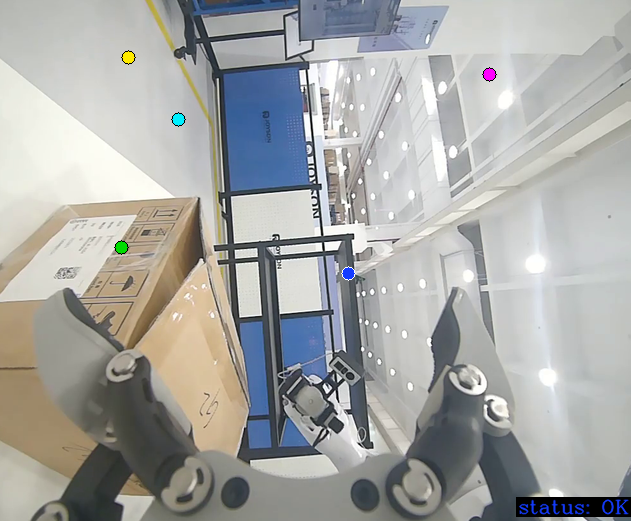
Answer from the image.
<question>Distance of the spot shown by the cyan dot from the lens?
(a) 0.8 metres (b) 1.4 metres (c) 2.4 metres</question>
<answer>(c)</answer>
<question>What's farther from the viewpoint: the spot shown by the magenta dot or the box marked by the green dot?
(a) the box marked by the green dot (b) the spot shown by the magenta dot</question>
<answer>(b)</answer>
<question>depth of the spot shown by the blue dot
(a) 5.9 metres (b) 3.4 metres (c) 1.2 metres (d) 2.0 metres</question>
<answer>(c)</answer>
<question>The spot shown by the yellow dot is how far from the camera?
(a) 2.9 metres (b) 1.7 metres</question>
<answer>(b)</answer>
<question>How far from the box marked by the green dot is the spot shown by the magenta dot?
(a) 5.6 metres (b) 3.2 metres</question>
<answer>(a)</answer>
